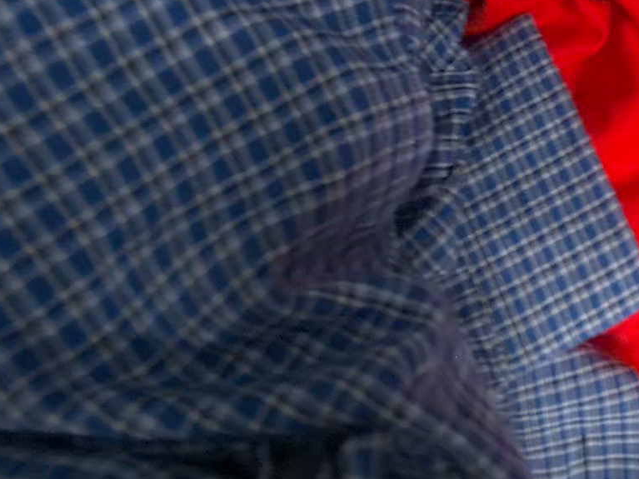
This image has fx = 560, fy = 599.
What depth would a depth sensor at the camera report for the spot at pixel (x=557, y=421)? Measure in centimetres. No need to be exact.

20 cm

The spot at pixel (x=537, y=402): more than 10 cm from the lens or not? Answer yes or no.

yes

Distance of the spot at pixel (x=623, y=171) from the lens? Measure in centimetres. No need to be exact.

17 cm

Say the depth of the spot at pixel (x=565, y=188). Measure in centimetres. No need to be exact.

16 cm

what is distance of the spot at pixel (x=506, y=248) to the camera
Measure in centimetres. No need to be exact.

17 cm

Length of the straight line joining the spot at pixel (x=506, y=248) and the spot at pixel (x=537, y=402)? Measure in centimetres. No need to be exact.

6 cm

